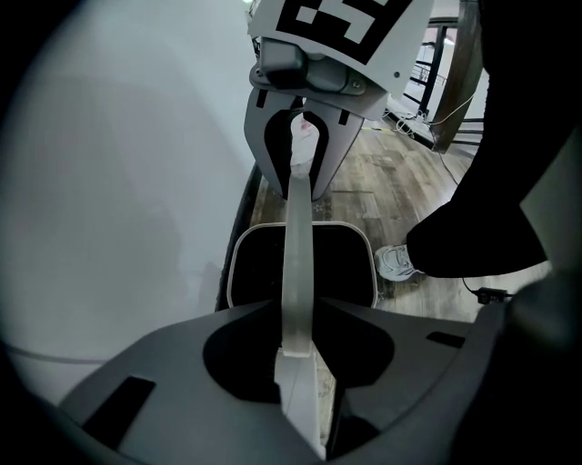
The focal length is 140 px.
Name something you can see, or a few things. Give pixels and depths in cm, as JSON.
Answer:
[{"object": "handle", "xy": [298, 245], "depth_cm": 11.0}]

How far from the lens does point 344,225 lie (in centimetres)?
24.9

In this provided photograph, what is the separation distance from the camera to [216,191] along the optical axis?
359mm

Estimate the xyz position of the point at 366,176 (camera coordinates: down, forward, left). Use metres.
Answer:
(-0.287, 0.626, -0.387)

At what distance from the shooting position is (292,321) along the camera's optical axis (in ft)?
0.314

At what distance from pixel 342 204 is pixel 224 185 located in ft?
1.548

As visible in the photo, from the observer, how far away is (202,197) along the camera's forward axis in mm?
303

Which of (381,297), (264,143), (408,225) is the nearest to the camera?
(264,143)

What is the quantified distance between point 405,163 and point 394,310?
819 millimetres

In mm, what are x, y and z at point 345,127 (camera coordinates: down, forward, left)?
(-88, 94, -45)

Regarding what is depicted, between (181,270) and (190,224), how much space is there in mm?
103

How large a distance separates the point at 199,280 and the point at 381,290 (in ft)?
1.820

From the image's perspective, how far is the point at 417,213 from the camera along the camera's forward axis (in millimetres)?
502

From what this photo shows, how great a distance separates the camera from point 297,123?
0.506 meters

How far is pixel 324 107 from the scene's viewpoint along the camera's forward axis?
0.086 m

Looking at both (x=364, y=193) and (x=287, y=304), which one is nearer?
(x=287, y=304)

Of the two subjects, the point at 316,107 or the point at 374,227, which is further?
the point at 374,227

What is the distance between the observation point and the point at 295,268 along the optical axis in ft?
0.344
